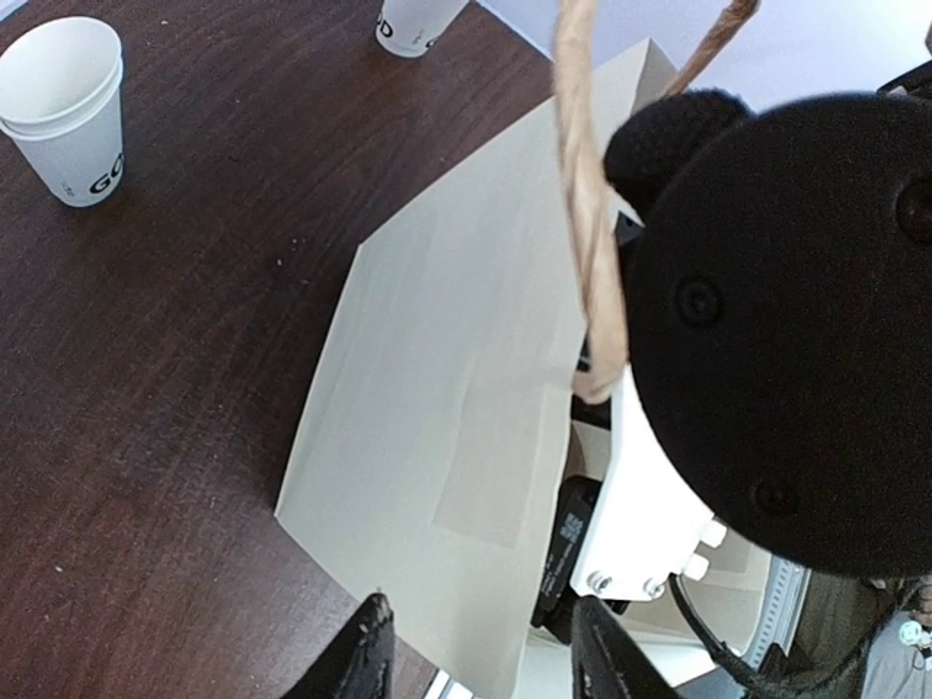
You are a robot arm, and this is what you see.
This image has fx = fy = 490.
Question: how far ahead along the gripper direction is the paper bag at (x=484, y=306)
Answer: 3.6 inches along the approach axis.

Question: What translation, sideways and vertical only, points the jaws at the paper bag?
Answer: 0.0 inches left and 1.5 inches up to line up with the paper bag.

